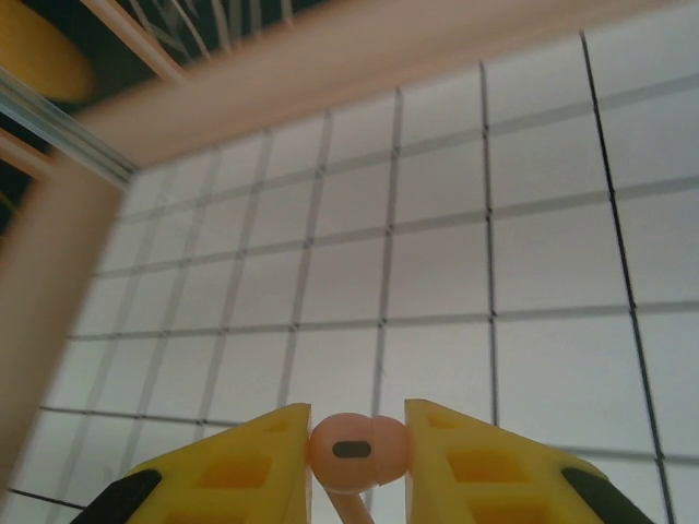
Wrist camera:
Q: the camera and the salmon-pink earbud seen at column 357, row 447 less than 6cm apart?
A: no
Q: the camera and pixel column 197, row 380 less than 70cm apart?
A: yes
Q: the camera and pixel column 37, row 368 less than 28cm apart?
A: no
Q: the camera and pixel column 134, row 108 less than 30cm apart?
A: no
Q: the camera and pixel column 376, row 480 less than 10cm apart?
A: yes
